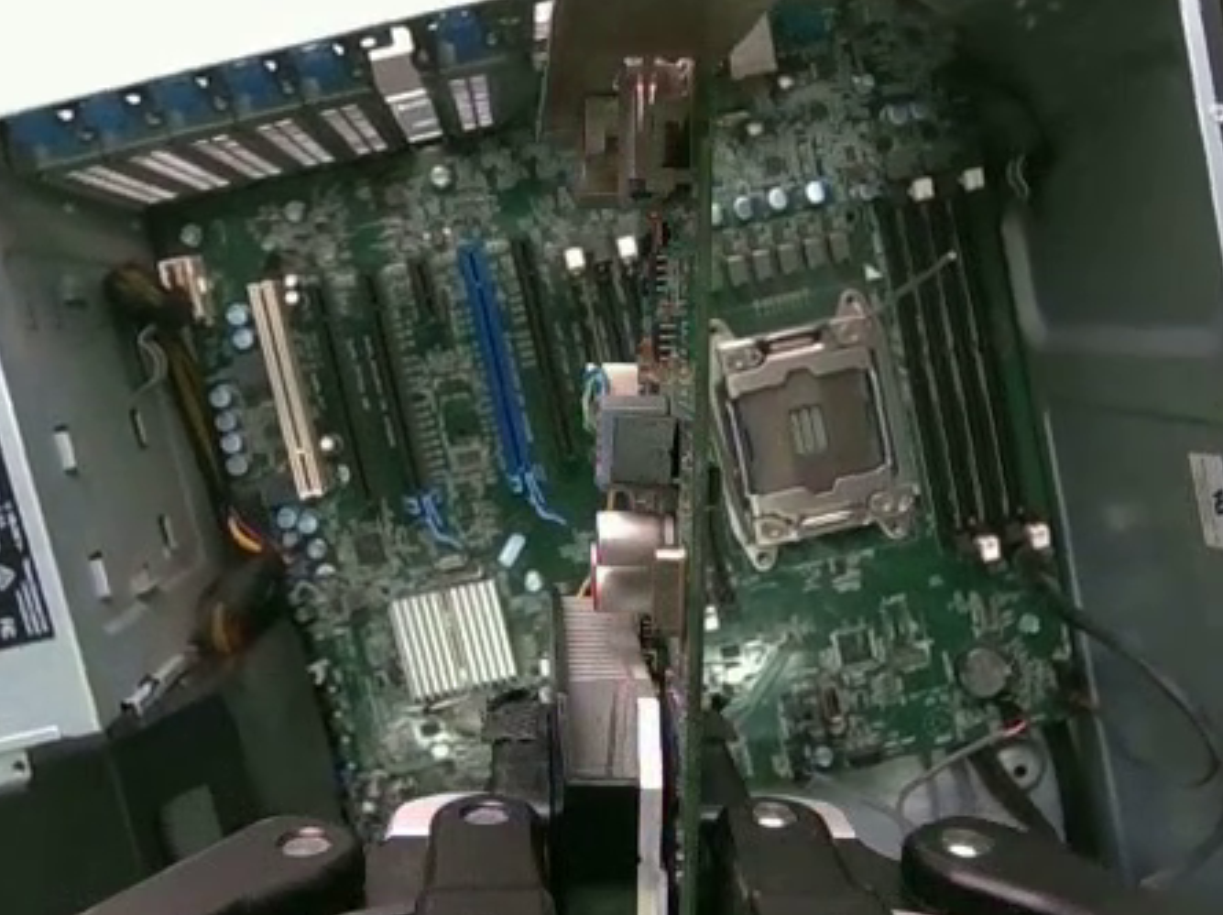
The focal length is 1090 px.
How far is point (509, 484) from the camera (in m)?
0.427
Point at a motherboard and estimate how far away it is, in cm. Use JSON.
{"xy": [427, 331], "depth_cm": 42.9}
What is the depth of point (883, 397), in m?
0.432
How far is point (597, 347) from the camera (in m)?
0.427
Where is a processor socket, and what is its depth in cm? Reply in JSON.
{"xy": [806, 399], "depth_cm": 43.2}
